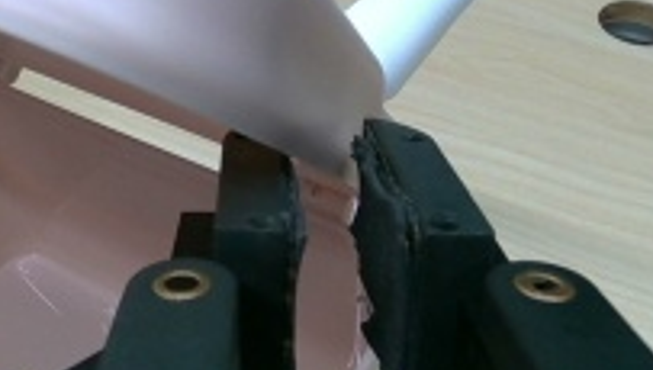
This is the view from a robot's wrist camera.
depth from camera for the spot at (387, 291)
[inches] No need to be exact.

3 inches

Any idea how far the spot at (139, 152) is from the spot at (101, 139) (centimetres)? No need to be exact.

2 centimetres

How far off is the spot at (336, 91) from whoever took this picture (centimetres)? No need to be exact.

10 centimetres

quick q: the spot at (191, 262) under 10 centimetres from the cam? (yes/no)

Yes

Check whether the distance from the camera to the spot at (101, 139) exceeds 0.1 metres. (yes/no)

Yes

